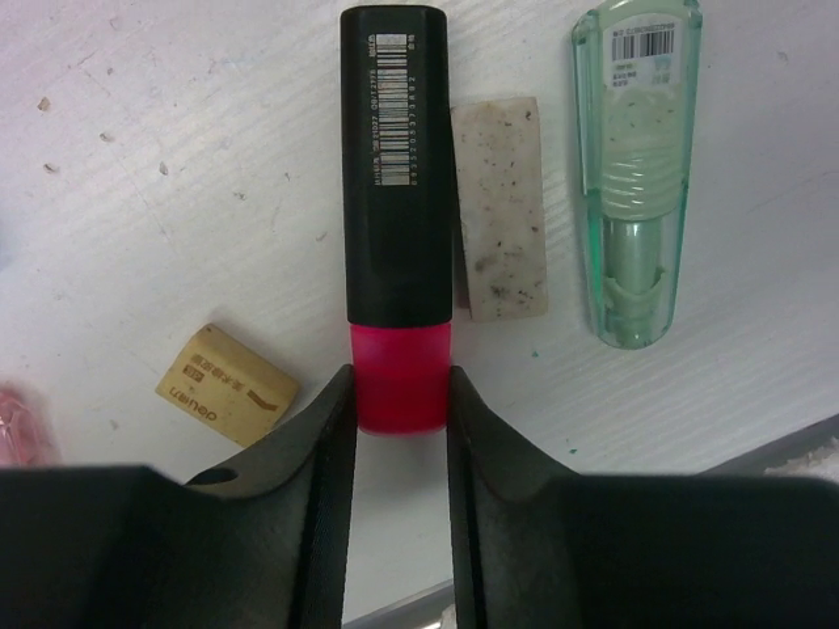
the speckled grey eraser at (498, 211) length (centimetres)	5.4
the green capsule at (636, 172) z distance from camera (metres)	0.121
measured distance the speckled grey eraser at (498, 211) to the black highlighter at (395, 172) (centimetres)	2.7
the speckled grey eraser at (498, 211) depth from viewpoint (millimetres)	126
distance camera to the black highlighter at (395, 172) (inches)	4.6
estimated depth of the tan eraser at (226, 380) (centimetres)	13.9
